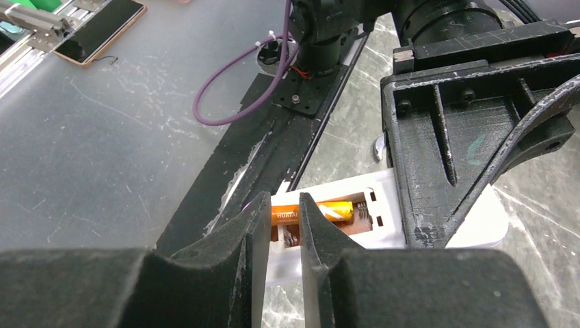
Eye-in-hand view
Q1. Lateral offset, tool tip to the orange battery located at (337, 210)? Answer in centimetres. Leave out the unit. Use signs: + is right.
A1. 2.7

